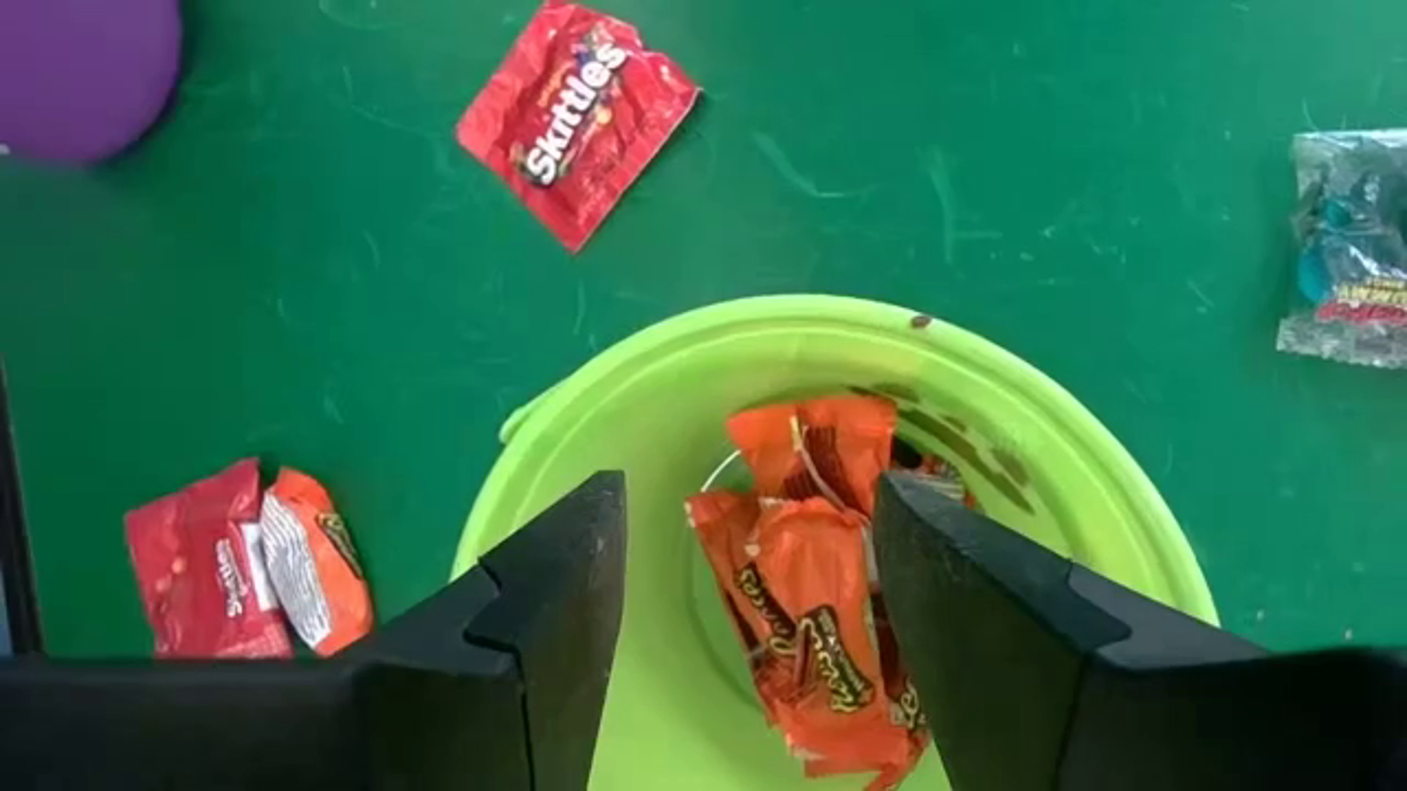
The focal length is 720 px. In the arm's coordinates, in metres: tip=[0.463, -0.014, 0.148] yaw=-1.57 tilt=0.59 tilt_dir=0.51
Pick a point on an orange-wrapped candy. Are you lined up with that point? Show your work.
Orange-wrapped candy: at (812, 594)
Spot straight below the gripper: (842, 507)
Gap right in the picture: about -0.008 m
Gap up in the picture: about -0.023 m
Picture right, in the arm's axes = (cos(yaw), sin(yaw)) = (cos(-1.57), sin(-1.57)) = (0.001, -1.000)
Picture up, in the arm's axes = (-sin(yaw), cos(yaw)) = (1.000, 0.001)
Move = gap right * picture right + gap up * picture up = -0.008 * (0.001, -1.000) + (-0.023) * (1.000, 0.001) = (-0.023, 0.008) m
Target = tip + move = (0.463, -0.014) + (-0.023, 0.008) = (0.440, -0.006) m
Distance to move = sqrt((-0.023)^2 + 0.008^2) = 0.024 m
Lined up (within 0.02 m)? 0.024 >= 0.02, so no
